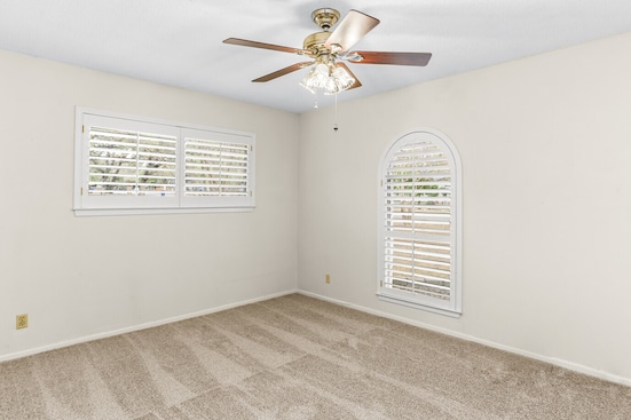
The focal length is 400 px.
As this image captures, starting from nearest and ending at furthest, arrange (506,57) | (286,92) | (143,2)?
(143,2) → (506,57) → (286,92)

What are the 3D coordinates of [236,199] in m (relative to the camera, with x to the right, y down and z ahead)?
(-0.87, -0.11, 4.45)

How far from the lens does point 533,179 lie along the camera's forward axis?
2.99m

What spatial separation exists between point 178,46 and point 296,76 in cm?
104

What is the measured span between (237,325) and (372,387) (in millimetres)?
1660

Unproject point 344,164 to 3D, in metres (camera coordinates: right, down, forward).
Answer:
(0.32, -0.51, 4.45)

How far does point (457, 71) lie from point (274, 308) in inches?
118

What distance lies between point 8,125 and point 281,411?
2876 mm

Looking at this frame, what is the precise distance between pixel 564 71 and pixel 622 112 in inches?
19.6

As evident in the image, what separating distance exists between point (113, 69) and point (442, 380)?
3.56 metres

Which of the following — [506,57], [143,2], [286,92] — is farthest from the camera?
[286,92]

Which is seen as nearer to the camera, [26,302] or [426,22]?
[426,22]

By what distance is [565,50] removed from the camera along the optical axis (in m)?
2.81

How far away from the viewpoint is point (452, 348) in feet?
10.5

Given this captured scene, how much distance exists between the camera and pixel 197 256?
416 cm

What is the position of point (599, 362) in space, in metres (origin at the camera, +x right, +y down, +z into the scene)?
(1.97, 1.05, 2.68)

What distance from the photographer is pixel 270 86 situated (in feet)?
12.6

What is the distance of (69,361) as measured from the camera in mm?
3053

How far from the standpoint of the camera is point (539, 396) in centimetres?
244

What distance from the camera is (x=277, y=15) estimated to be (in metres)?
2.43

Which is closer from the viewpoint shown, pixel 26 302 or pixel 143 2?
pixel 143 2

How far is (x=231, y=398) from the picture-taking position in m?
2.49

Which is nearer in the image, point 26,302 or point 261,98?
point 26,302
